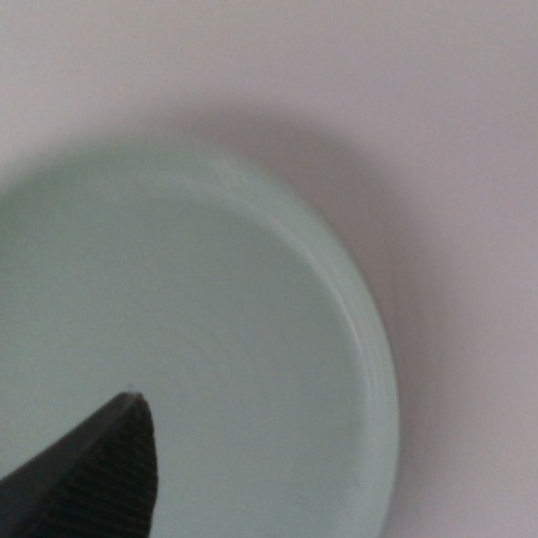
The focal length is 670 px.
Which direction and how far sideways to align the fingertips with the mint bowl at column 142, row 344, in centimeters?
left: 7.4 cm
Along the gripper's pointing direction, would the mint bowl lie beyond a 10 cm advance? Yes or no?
yes
